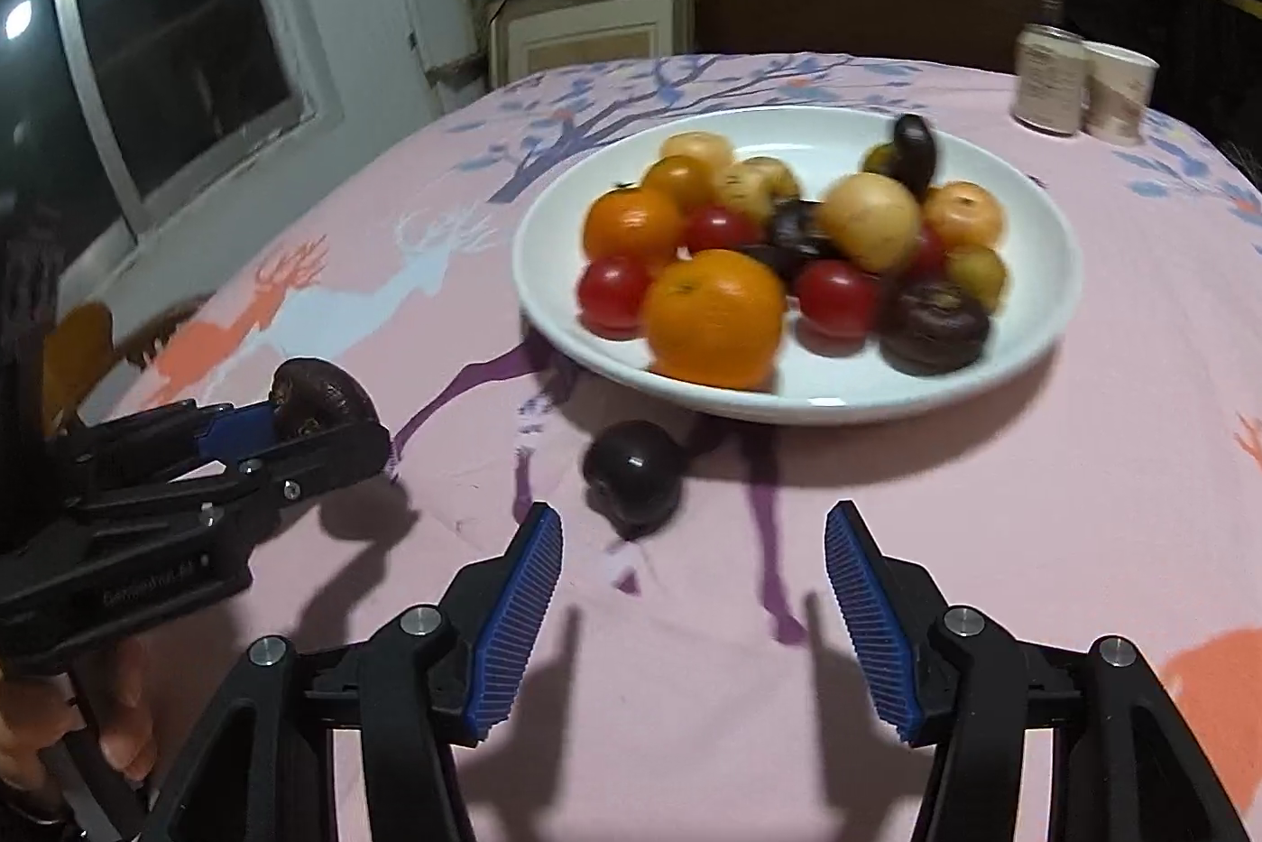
Of the pair the dark plum and the white plate, the one farther out is the white plate.
For the dark plum, the width is 1.2 inches.
